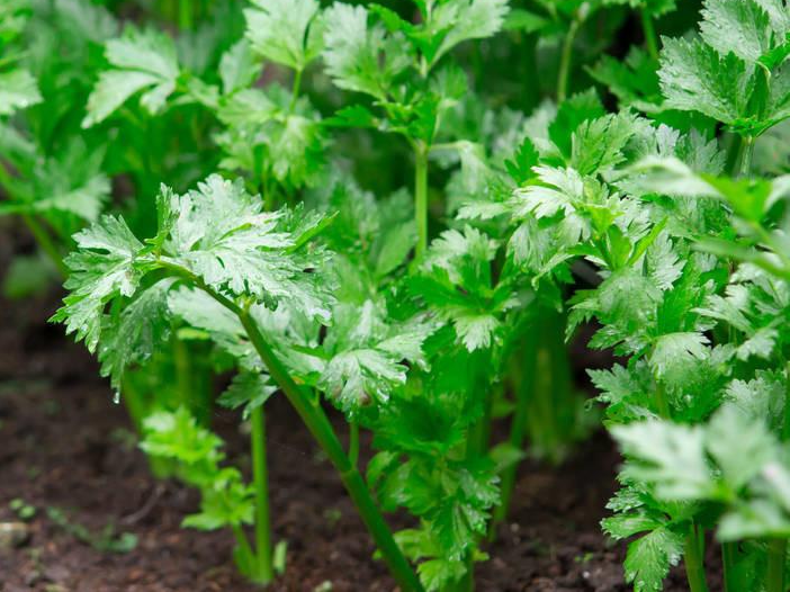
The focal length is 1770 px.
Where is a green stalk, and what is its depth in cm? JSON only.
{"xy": [518, 433], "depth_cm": 115.1}
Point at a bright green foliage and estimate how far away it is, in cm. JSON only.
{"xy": [199, 469], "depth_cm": 110.7}
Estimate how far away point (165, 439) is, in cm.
109.6
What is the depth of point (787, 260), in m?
0.83
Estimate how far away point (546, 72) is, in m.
1.20
